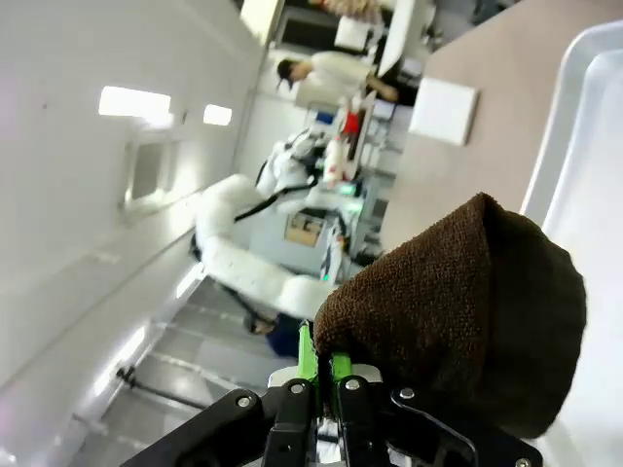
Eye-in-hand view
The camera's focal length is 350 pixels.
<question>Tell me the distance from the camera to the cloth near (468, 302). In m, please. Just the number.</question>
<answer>0.12</answer>
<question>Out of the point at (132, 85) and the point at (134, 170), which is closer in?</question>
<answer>point at (132, 85)</answer>
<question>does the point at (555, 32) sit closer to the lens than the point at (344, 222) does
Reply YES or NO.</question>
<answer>YES.</answer>
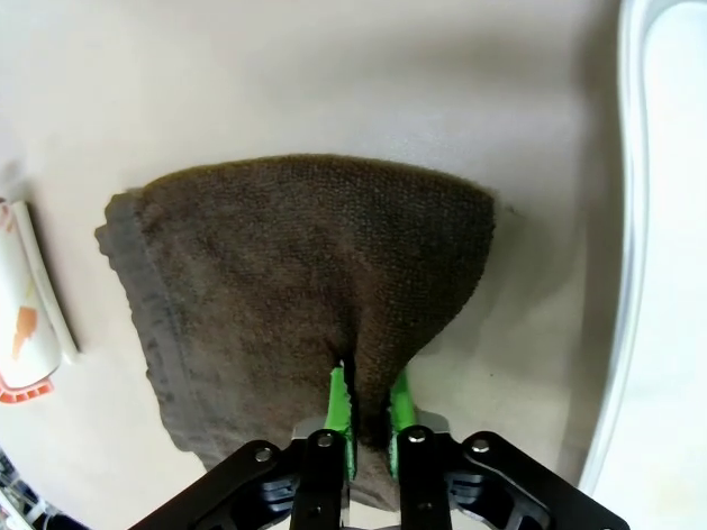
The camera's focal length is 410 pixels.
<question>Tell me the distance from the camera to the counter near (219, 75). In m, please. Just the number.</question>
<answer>0.13</answer>
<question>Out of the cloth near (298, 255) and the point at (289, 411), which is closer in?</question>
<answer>cloth near (298, 255)</answer>
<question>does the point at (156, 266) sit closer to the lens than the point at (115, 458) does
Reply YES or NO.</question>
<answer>YES.</answer>
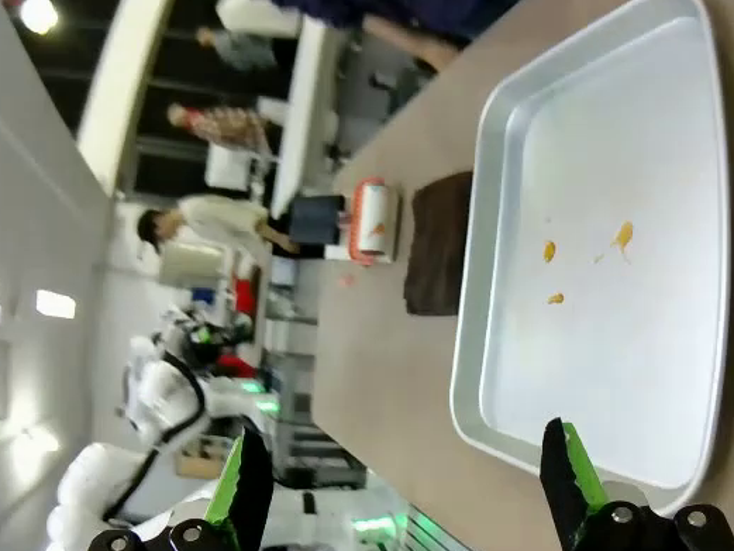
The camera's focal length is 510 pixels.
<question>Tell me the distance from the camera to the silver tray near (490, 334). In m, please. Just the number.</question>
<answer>0.49</answer>
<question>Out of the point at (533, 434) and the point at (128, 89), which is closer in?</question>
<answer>point at (533, 434)</answer>
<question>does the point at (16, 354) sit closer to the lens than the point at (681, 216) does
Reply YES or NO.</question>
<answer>NO.</answer>
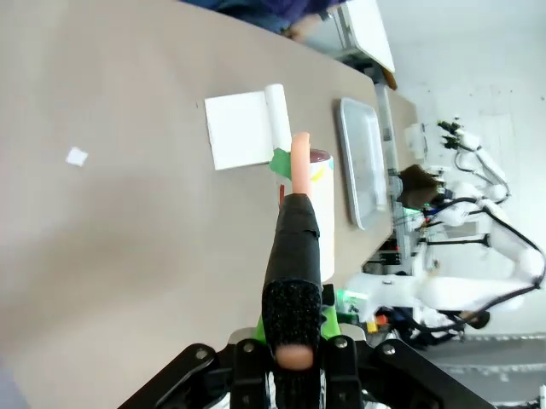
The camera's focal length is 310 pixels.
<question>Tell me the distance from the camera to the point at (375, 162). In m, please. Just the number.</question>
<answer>0.99</answer>
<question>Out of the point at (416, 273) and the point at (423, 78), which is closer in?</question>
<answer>point at (416, 273)</answer>
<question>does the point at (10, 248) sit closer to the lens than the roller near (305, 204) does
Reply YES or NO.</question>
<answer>NO.</answer>
